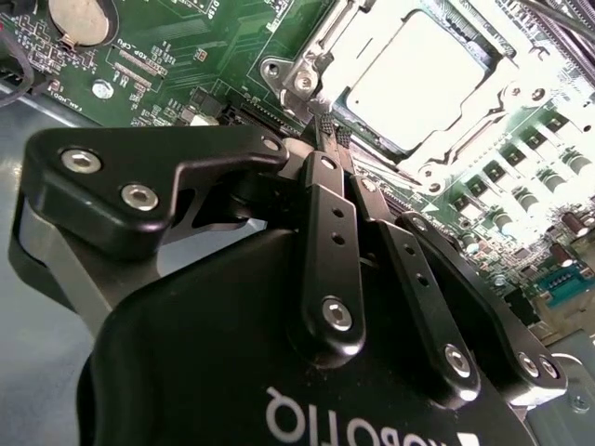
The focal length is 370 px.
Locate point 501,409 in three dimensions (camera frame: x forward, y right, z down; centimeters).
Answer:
(8.2, 4.6, 4.2)

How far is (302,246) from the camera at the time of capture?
3.40 inches

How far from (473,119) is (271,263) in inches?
4.55

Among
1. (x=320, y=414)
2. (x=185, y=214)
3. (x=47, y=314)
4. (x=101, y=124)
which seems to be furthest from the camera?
(x=47, y=314)

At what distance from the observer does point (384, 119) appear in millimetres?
149

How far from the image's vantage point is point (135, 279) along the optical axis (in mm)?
72

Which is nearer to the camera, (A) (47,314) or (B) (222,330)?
(B) (222,330)

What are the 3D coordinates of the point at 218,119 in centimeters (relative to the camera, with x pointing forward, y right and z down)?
(14.4, -3.0, -4.0)

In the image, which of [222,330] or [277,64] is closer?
[222,330]

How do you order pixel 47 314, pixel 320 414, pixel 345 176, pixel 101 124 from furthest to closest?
pixel 47 314
pixel 101 124
pixel 345 176
pixel 320 414

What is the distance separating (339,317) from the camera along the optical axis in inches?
2.74

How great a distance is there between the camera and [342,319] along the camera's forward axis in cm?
7.0

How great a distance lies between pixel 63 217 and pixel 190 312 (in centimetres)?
3.2

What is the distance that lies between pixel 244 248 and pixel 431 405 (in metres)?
0.051

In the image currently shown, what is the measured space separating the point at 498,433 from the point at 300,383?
46mm

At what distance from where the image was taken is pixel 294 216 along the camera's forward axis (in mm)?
111

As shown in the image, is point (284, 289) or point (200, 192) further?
point (200, 192)

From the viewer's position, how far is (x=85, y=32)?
0.131 meters

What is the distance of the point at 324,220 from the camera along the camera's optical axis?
94mm

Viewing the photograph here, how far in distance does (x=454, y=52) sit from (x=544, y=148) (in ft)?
0.208

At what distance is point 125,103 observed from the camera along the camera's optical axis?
0.497 feet

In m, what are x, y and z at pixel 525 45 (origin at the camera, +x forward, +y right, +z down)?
(0.137, 0.087, -0.066)
